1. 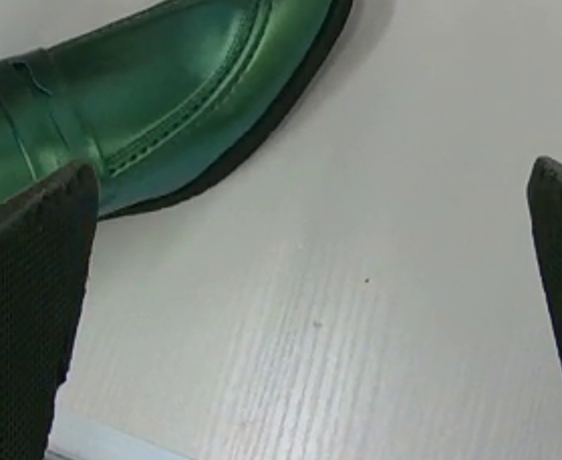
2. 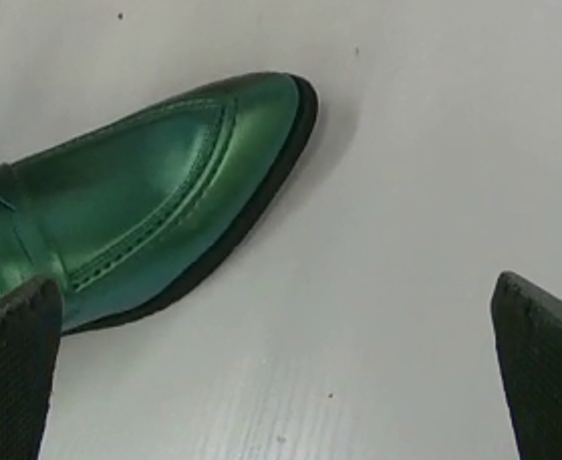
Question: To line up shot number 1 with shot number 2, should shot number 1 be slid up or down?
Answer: Down.

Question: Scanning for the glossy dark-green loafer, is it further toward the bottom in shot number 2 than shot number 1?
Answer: Yes.

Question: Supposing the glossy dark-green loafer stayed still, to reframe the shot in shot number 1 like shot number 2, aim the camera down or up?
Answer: Up.

